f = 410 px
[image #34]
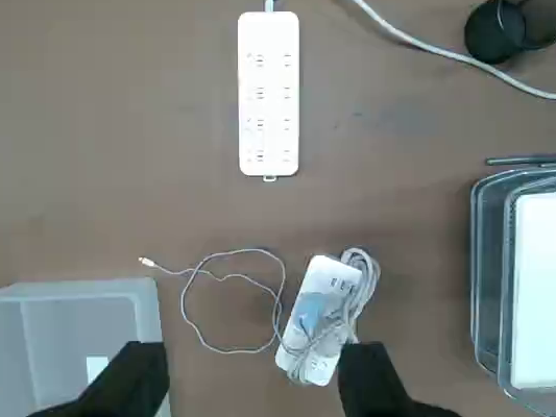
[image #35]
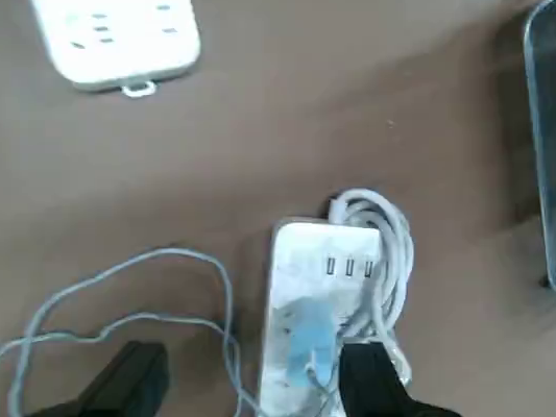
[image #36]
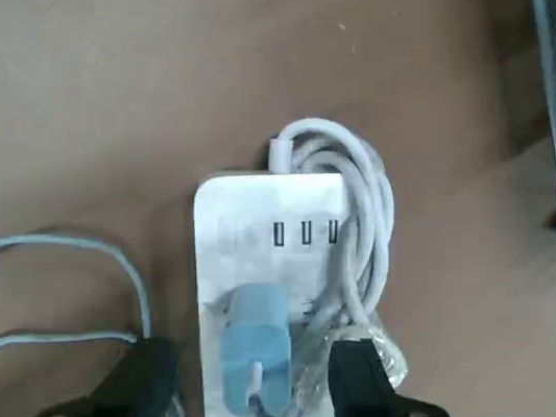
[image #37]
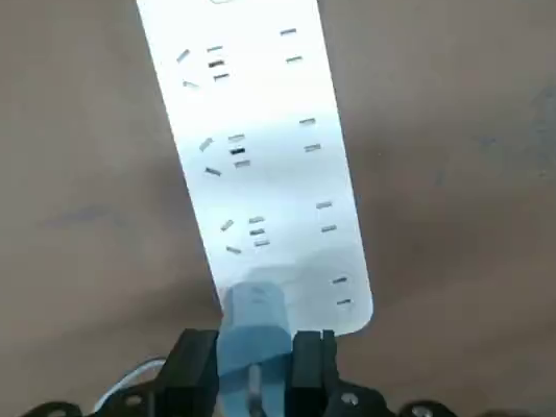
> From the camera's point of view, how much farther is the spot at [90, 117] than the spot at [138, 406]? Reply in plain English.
12.3 cm, approximately.
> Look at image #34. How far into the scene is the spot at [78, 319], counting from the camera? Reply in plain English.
Somewhere near 62.2 cm.
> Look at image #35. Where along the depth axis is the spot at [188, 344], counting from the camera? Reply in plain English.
Approximately 29.3 cm.
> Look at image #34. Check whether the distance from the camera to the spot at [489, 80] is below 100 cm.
yep
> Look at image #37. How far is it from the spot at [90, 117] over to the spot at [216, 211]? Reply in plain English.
I'd say 8.6 cm.
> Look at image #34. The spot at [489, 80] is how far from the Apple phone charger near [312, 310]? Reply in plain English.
About 40.2 cm, straight-line.
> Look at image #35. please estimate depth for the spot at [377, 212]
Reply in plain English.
The camera is 28.4 cm from the spot at [377, 212].
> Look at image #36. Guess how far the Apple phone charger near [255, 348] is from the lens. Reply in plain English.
Somewhere near 14.7 cm.
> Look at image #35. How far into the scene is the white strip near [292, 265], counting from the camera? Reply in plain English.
The camera is 27.8 cm from the white strip near [292, 265].
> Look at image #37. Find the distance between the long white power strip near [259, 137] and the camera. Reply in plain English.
I'd estimate 19.8 cm.
